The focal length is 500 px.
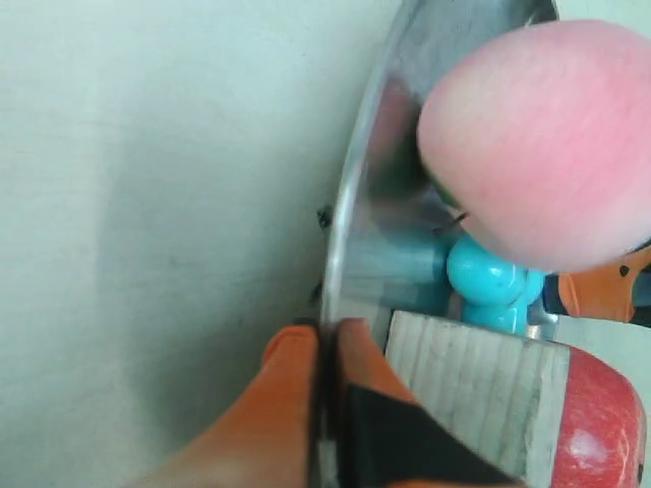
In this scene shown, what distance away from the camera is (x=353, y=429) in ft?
0.240

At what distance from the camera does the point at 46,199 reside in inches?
4.84

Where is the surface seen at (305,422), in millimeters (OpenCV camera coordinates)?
(-3, 30, 75)

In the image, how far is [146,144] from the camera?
5.57 inches

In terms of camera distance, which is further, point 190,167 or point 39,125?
point 190,167

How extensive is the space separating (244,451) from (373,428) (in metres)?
0.019

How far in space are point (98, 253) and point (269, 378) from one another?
69mm

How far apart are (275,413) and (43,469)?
8.1 centimetres

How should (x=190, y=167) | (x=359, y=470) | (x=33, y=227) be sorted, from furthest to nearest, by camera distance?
(x=190, y=167)
(x=33, y=227)
(x=359, y=470)

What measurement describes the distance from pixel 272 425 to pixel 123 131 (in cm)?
9.6

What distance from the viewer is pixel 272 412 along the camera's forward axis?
0.251ft

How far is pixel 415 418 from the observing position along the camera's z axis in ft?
0.250

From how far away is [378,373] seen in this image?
9.0 cm

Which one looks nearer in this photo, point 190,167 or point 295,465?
point 295,465

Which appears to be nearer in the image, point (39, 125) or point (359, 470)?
point (359, 470)

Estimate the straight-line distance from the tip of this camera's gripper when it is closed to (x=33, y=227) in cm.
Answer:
7.7

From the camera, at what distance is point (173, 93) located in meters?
0.148

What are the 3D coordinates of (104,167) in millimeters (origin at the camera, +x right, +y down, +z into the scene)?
(-58, -14, 133)

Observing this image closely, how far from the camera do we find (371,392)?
0.273 ft

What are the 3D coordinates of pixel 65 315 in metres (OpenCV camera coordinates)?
(-0.064, 0.023, 0.125)

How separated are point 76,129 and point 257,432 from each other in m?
0.095

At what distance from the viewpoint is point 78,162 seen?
0.421 feet

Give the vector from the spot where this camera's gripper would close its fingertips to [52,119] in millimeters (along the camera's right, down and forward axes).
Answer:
(-68, -57, 5)

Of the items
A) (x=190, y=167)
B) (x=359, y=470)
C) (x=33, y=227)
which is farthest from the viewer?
(x=190, y=167)

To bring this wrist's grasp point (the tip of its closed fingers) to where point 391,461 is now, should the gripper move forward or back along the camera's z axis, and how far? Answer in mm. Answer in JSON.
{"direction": "back", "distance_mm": 55}
